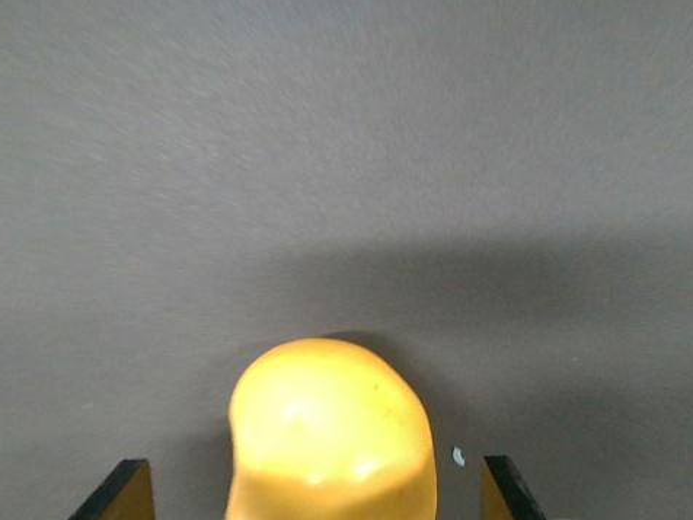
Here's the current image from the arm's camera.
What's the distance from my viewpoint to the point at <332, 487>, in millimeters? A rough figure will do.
144 millimetres

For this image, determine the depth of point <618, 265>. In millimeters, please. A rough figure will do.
181 millimetres

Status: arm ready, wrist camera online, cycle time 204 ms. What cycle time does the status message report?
The reported cycle time is 204 ms.

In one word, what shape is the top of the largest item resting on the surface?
Rounded

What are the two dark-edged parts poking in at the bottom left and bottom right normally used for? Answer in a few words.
Gripping and holding objects

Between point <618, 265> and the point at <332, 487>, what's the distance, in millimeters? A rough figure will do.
114 millimetres

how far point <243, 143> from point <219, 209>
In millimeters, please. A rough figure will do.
22 millimetres

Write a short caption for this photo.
Shiny yellow object on a grey surface

